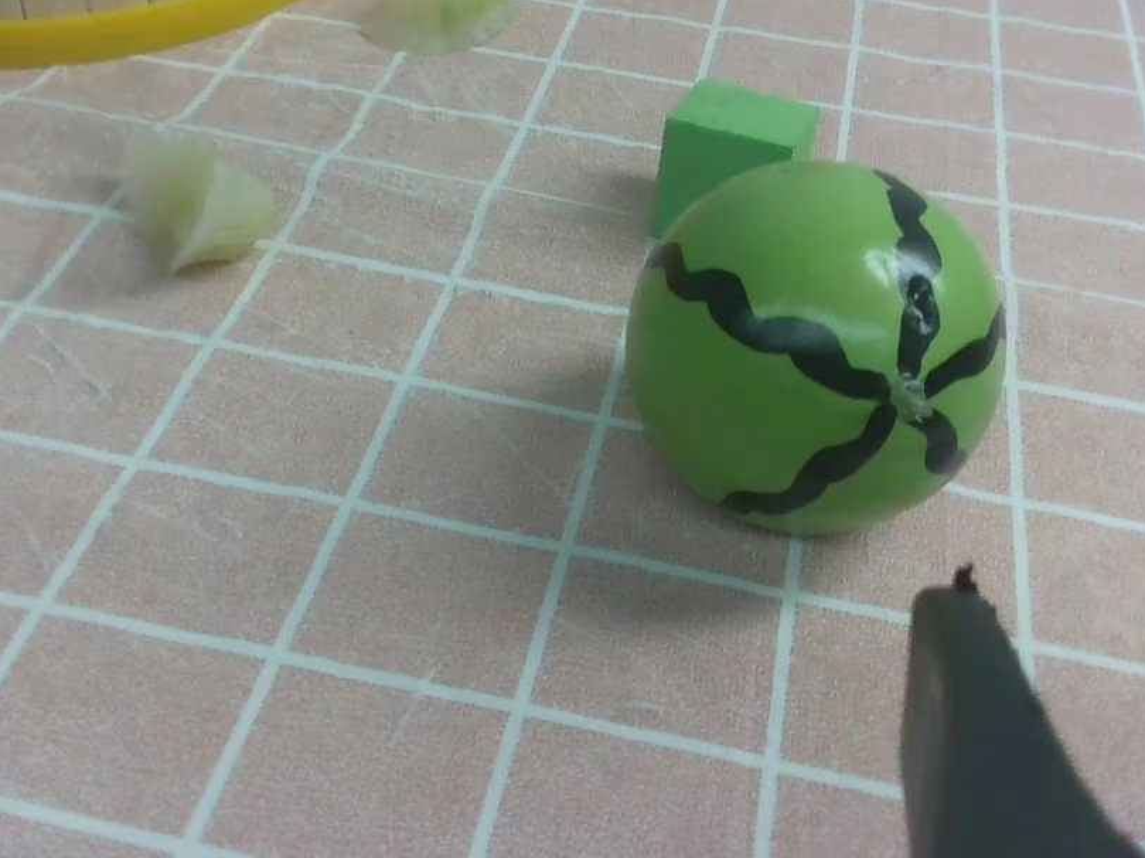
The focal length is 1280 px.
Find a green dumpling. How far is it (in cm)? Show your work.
Location: (196, 204)
Endpoints: (154, 258), (221, 158)
Apparent span = sqrt((221 - 154)**2 + (258 - 158)**2) = 120 px
Real span ~ 3.2 cm
Depth = focal length * real span / apparent span = 1280 * 3.2 / 120 = 34.1 cm
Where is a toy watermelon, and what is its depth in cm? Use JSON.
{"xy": [813, 350], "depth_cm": 22.9}
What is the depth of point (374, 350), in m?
0.32
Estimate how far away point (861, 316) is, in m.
0.23
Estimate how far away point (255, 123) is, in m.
0.39
